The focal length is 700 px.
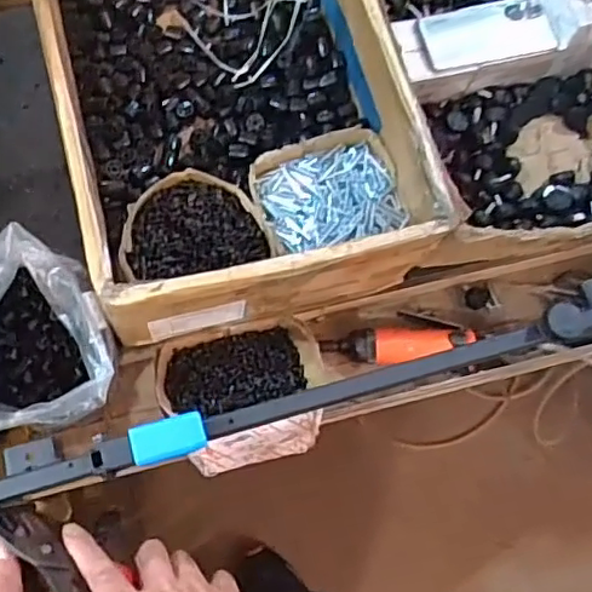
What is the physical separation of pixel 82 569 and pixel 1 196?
50.7 cm

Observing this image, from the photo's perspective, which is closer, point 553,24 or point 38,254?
point 38,254

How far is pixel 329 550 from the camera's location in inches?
63.78

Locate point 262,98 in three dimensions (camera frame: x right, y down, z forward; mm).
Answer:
(-44, -242, 845)

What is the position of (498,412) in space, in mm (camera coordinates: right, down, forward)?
(405, 233, 1497)

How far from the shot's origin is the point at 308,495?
1.63m

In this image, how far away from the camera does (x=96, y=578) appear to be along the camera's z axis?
1.649 ft

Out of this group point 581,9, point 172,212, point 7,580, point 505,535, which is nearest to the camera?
point 7,580

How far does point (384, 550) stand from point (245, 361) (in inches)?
37.75

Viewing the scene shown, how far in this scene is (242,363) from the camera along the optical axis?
784mm

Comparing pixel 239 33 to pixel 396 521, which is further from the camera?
pixel 396 521

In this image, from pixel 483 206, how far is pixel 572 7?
25.8cm

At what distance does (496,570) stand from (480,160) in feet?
2.99

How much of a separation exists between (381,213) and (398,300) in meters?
0.15

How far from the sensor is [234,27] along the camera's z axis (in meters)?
0.88

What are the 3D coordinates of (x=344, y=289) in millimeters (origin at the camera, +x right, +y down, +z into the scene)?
(49, -8, 762)

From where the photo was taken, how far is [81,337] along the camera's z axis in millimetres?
663

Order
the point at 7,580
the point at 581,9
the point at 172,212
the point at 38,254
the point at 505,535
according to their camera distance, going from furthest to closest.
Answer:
the point at 505,535 → the point at 581,9 → the point at 172,212 → the point at 38,254 → the point at 7,580

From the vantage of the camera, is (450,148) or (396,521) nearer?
(450,148)

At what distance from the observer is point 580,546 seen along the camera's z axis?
1.30 metres

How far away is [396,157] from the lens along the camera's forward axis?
78.8 cm

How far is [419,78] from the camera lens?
33.31 inches

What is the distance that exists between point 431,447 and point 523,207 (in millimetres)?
759
